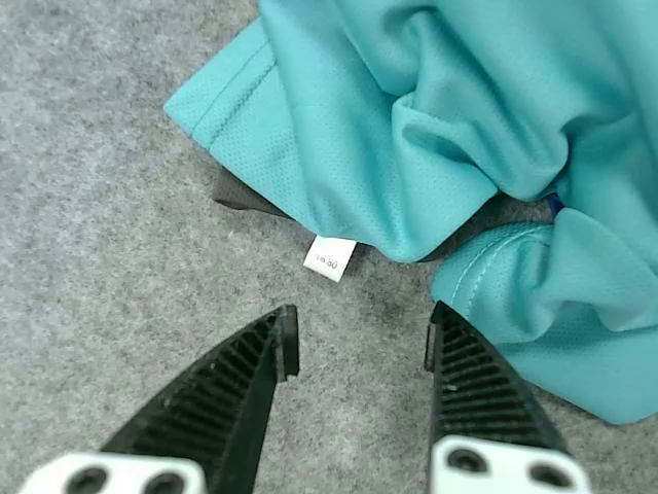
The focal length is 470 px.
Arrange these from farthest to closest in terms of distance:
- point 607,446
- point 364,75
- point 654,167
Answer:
point 607,446 > point 364,75 > point 654,167

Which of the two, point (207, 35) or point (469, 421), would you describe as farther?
point (207, 35)

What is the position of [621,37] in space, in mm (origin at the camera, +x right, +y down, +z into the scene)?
(64, -43, 98)

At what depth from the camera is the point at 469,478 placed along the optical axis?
0.071m

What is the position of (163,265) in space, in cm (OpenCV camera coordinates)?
(-5.4, 0.8, 16.5)

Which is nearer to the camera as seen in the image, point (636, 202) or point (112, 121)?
point (636, 202)

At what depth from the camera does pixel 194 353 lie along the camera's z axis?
0.544 ft

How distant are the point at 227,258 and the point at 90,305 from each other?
0.170 ft

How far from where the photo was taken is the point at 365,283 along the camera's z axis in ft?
0.529

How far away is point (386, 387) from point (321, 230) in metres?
0.063

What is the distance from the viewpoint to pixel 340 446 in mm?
163

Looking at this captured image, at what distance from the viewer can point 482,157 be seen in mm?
127

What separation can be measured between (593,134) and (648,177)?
1.6 cm

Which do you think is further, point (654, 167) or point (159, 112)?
point (159, 112)

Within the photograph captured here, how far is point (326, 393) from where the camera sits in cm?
16.3

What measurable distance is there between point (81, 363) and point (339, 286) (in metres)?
0.096

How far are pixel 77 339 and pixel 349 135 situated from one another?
0.120 m

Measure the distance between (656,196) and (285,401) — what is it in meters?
0.125

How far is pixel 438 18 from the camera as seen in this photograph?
11.5 cm

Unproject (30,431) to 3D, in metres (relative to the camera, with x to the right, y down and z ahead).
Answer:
(-0.105, 0.069, 0.170)

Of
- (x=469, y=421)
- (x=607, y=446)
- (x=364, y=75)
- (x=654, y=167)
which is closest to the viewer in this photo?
(x=469, y=421)

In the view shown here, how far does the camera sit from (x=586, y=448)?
0.159 m

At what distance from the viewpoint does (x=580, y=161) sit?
0.126 meters
